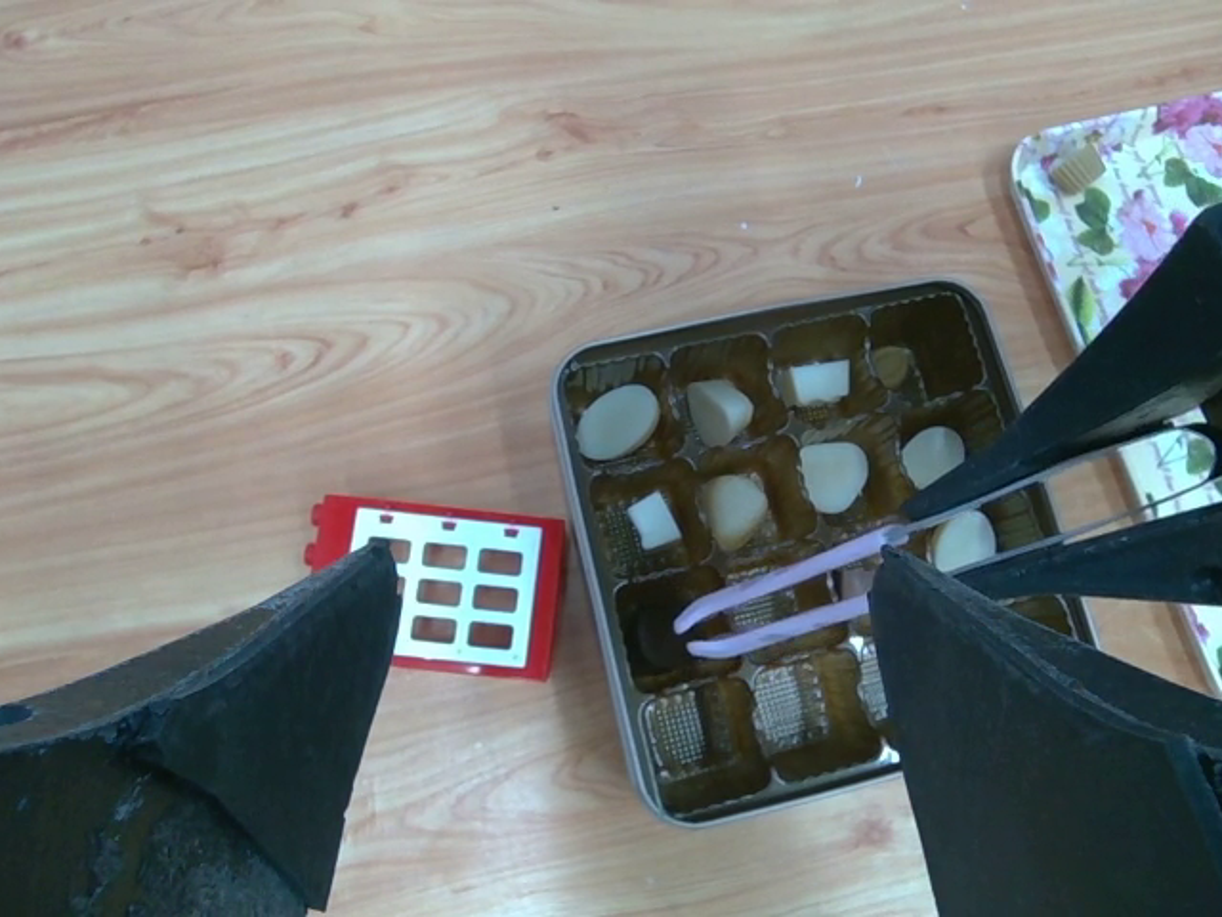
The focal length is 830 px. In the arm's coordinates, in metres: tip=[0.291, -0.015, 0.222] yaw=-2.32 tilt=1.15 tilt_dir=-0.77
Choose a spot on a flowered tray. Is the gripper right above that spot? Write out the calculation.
Flowered tray: pixel (1207, 148)
Going straight down, the gripper lands at: (611, 623)
Error right in the picture: about 0.308 m
Error up in the picture: about 0.252 m
Picture right, in the arm's axes = (cos(yaw), sin(yaw)) = (cos(-2.32), sin(-2.32)) = (-0.681, -0.732)
Picture up, in the arm's axes = (-sin(yaw), cos(yaw)) = (0.732, -0.681)
Move = error right * picture right + error up * picture up = 0.308 * (-0.681, -0.732) + 0.252 * (0.732, -0.681) = (-0.025, -0.397) m
New position = tip + move = (0.291, -0.015) + (-0.025, -0.397) = (0.266, -0.412) m
Distance to move = sqrt((-0.025)^2 + (-0.397)^2) = 0.398 m
Lined up (within 0.02 m)? 0.398 >= 0.02, so no
